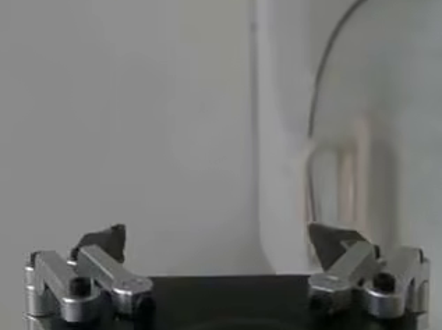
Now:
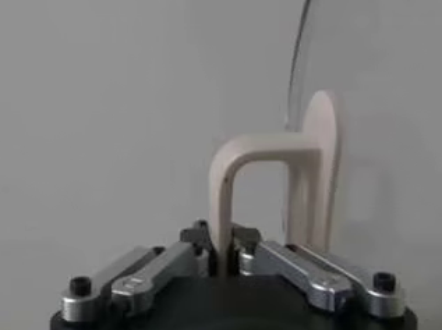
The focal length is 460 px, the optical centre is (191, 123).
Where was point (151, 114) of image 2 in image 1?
out of view
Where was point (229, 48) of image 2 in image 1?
out of view
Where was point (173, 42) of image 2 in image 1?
out of view
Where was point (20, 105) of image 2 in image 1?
out of view
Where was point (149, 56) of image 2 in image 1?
out of view
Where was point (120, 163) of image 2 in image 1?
out of view
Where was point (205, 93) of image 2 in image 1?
out of view
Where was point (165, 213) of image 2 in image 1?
out of view
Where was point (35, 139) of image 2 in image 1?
out of view
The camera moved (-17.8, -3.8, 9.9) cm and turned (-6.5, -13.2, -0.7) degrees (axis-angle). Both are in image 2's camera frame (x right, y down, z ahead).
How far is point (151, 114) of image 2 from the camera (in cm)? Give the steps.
In image 1: out of view, so can't triangulate
Estimated depth ≈ 60.3 cm
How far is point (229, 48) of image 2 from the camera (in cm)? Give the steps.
In image 1: out of view, so can't triangulate
Estimated depth ≈ 56.4 cm
